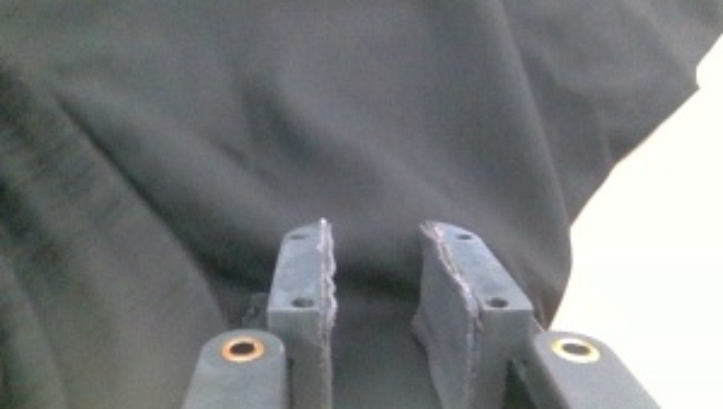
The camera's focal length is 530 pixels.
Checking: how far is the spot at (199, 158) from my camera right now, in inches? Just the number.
6.3
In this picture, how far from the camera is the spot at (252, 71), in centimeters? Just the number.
17.8
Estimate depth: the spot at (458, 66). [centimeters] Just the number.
17.7
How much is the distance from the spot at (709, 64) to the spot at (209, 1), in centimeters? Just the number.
19.4
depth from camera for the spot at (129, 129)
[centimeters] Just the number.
16.3
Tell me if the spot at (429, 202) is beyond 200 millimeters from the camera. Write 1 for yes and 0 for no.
0
